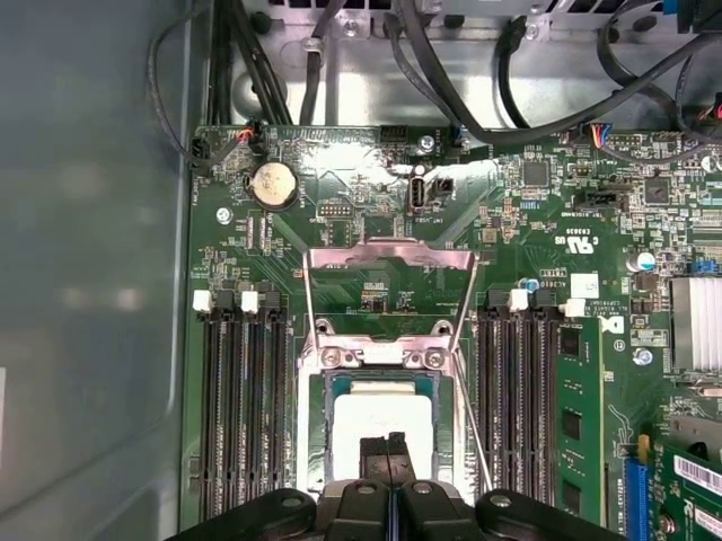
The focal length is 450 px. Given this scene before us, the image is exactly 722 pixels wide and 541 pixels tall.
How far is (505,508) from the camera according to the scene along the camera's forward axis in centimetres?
10.1

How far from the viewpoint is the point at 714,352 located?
0.196m

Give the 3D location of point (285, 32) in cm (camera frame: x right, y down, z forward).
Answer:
(-3.8, -12.8, 23.3)

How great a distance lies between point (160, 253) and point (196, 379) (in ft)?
0.195

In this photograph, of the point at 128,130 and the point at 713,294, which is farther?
the point at 713,294

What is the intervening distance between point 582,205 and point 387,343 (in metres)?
0.111

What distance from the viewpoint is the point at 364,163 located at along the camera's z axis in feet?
0.692

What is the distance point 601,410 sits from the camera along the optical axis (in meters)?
0.172

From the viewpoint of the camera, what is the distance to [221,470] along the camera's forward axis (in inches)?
7.81

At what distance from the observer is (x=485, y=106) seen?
22.7 cm

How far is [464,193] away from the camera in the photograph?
211mm

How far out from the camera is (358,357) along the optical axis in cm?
19.9

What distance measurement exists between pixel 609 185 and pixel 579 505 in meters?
0.142

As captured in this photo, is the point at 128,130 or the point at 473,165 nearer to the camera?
the point at 128,130

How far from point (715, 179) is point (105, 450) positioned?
28.2cm

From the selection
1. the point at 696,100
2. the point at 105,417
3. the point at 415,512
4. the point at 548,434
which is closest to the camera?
the point at 415,512

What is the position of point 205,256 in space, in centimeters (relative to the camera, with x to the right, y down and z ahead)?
(-7.1, -0.9, 20.8)
